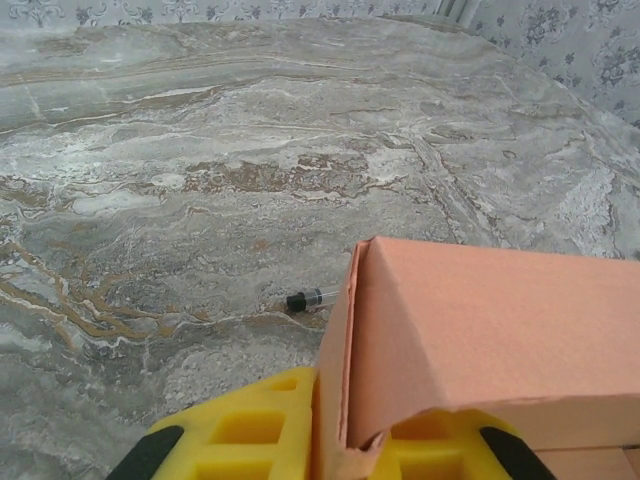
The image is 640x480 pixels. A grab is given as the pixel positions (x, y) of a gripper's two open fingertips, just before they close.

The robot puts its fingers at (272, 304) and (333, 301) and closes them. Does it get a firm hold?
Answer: No

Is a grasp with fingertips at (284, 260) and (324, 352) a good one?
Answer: Yes

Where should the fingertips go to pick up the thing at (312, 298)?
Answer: [[292, 278], [316, 330]]

